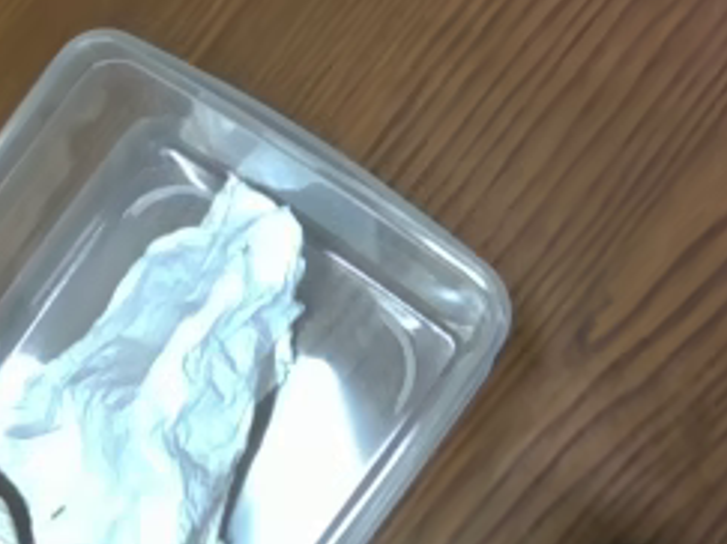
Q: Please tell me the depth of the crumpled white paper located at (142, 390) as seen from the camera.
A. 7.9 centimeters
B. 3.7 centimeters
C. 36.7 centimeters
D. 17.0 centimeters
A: C
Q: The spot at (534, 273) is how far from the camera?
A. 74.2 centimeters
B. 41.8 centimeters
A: B
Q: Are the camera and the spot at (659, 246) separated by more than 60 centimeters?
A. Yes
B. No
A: B
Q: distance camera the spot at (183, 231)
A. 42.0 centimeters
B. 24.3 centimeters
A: A
